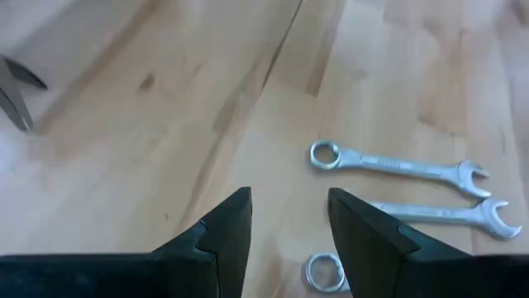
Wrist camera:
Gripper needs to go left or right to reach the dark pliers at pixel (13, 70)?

left

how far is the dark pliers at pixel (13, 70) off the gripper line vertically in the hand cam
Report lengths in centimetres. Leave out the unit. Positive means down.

-4.5

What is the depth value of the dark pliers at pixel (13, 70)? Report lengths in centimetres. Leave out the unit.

18.3

